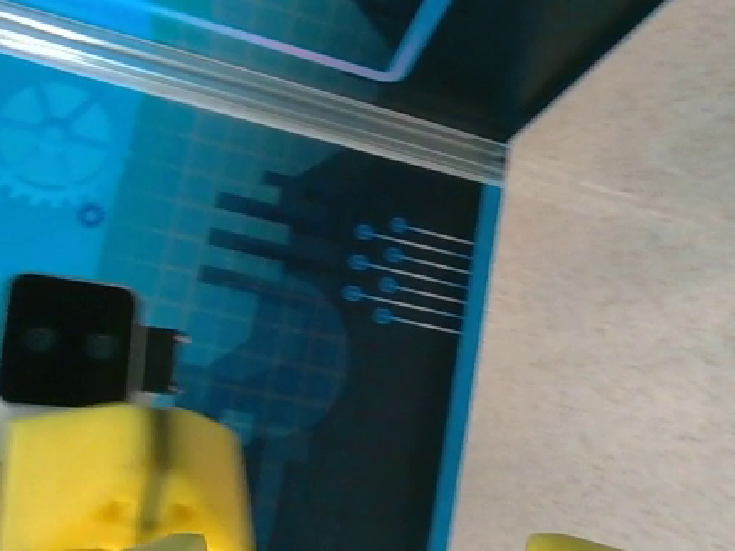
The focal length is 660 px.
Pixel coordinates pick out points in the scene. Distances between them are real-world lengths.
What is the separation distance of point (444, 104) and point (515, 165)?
10.5 centimetres

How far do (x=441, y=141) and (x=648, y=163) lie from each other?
0.340 meters

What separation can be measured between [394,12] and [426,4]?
0.034 meters

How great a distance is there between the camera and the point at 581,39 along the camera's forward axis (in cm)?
59.3

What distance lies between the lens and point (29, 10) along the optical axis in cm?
69.8

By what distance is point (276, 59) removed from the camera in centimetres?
71.3

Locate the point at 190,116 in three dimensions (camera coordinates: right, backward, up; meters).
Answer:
(-0.198, -0.748, 0.178)

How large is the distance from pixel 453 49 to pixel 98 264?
16.61 inches

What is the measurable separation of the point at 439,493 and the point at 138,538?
64.3 centimetres

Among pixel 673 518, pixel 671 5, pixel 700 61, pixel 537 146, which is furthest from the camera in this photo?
pixel 537 146

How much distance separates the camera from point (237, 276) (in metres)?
0.726

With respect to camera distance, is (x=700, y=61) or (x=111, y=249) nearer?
(x=700, y=61)

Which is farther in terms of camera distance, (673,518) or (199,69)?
(199,69)

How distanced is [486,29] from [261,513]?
0.525 m

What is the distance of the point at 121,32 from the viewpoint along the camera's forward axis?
71.4cm

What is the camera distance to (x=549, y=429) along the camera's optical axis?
1.667ft

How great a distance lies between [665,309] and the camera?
411mm

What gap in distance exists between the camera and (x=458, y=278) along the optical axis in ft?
2.582

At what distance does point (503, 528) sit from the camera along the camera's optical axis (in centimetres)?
53.6

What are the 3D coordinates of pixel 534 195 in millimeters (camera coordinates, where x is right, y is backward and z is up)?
(162, -650, 77)

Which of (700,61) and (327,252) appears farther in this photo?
(327,252)

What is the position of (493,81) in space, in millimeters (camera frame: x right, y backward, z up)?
(127, -679, 195)

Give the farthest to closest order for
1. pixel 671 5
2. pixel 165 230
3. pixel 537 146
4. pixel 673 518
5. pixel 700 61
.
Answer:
1. pixel 165 230
2. pixel 537 146
3. pixel 671 5
4. pixel 700 61
5. pixel 673 518
